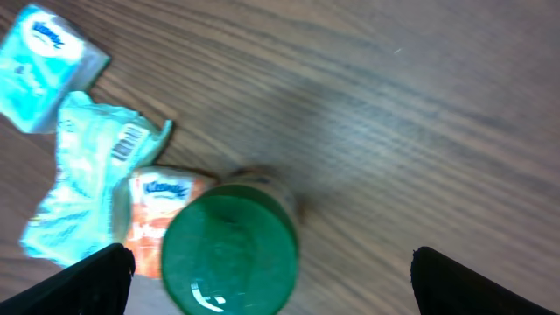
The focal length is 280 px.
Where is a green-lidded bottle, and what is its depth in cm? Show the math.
Position in the image: (230, 248)
Edge pixels: (163, 243), (297, 243)
Span in the image = 297 - 163 = 134 px
Real span ≈ 6.2 cm
Distance from the camera = focal length · real span / span in the image = 280 · 6.2 / 134 = 13.0 cm
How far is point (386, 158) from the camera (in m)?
0.20
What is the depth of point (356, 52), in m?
0.20
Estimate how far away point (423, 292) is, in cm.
8.8
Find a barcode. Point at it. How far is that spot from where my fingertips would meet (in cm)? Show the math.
Where the fingertips would meet: pixel (276, 260), depth ≈ 9.5 cm
Barcode: pixel (133, 134), depth ≈ 19.0 cm
Forward = object depth - fingertip depth = 19.0 - 9.5 = 9.5 cm
Right of the fingertips ≈ -9.7 cm
Down from the fingertips ≈ -5.0 cm
Distance = √(forward² + right² + down²) = √(9.5² + (-9.7)² + (-5.0)²) = 14.5 cm
